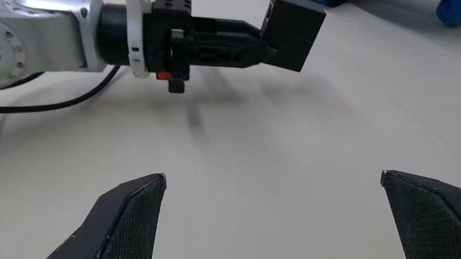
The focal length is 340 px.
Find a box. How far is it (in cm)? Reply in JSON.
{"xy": [296, 30], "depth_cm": 28.3}
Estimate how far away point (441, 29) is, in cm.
45.1
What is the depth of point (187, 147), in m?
0.265
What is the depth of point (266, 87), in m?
0.329
